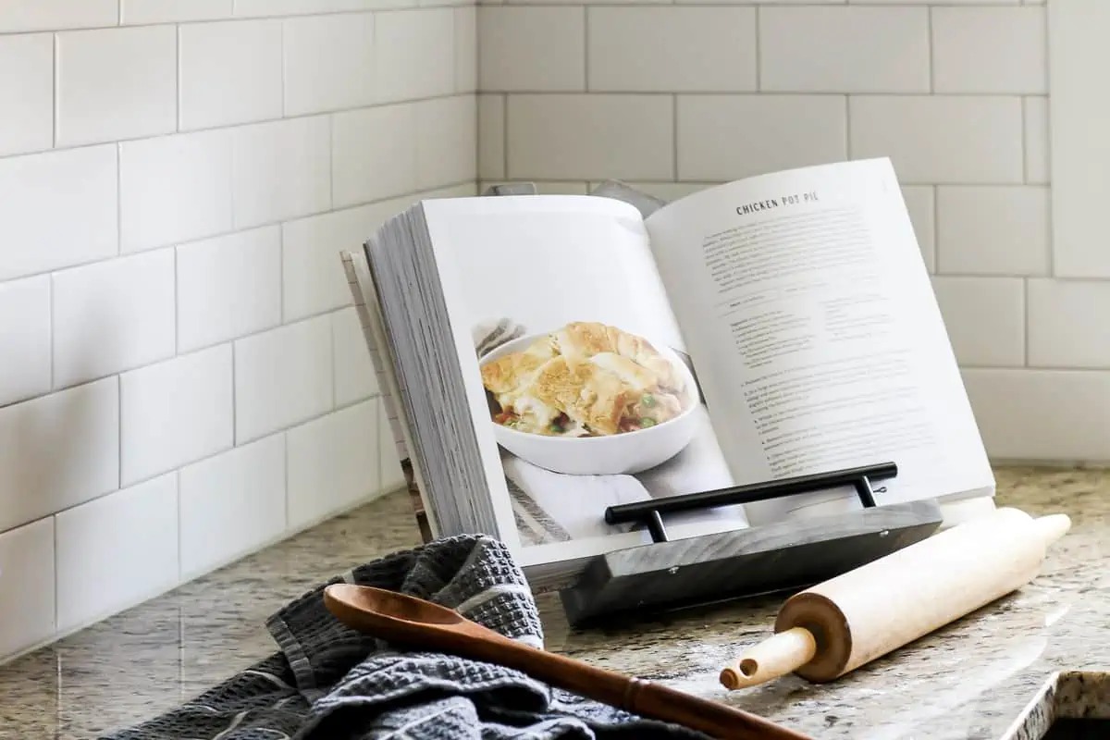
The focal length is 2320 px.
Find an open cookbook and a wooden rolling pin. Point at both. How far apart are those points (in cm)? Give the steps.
Open cookbook: at (662, 359), depth ≈ 163.3 cm
Wooden rolling pin: at (900, 598), depth ≈ 148.7 cm
Offset in the image plane ≈ 21.2 cm
Depth offset = 163.3 - 148.7 = 14.6 cm
Total distance = sqrt(offset in the image plane^2 + depth offset^2) = sqrt(21.2^2 + 14.6^2) = 25.7 cm
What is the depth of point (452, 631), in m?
1.368
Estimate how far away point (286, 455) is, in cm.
187.6
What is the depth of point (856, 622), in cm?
144.5
